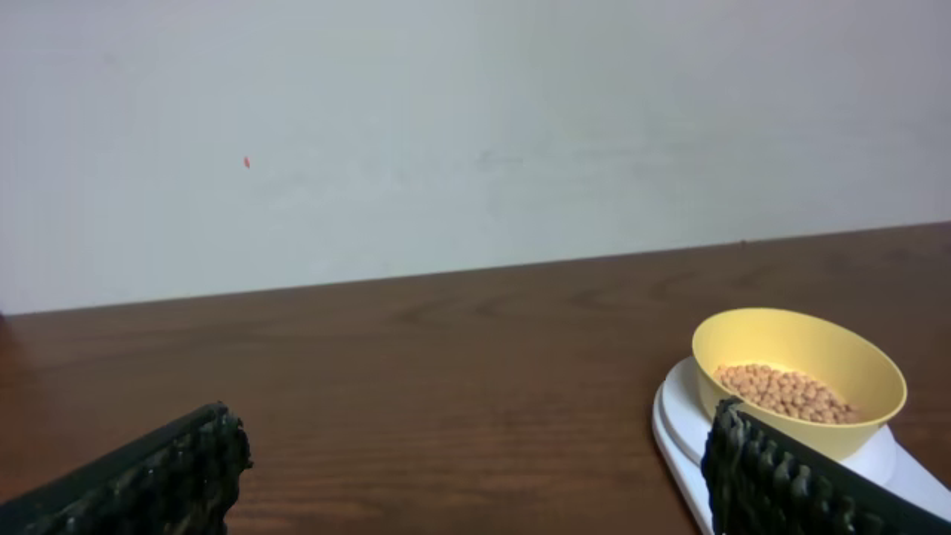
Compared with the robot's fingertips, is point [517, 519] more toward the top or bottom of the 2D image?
bottom

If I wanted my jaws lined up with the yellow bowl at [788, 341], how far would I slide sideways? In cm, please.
right: 22.9 centimeters

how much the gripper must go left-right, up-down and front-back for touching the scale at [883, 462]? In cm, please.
right: 24.9 centimeters, down: 16.5 centimeters and forward: 14.2 centimeters

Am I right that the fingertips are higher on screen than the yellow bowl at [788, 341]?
no

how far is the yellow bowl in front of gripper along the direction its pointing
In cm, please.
22.5 centimeters

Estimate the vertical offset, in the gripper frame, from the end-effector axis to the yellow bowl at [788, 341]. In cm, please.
down: 13.3 centimeters

